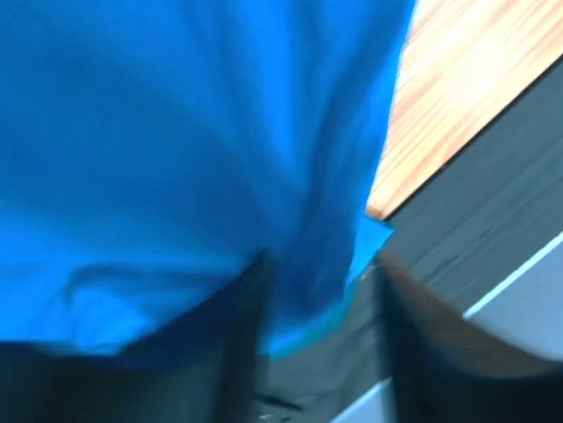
in the picture how much farther away the spot at pixel (194,102) is than the spot at pixel (508,344)
(Unit: m) Return JSON.
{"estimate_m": 0.089}
Estimate the distance between the camera and the spot at pixel (312,367). (Unit: m) Return JSON.
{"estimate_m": 0.293}
Taking 0.29 metres as the threshold, is the spot at pixel (423,49) beyond it from the camera? Return JSON.
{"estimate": false}
i need the depth for the spot at pixel (503,2)
(Unit: m) Return JSON.
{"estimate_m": 0.173}
how about the spot at pixel (374,133), is it farther than 0.3 metres from the camera
Return JSON.
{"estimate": false}
Where along the depth axis is the spot at pixel (289,133), counting from the camera, in m? Return JSON.
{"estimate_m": 0.178}
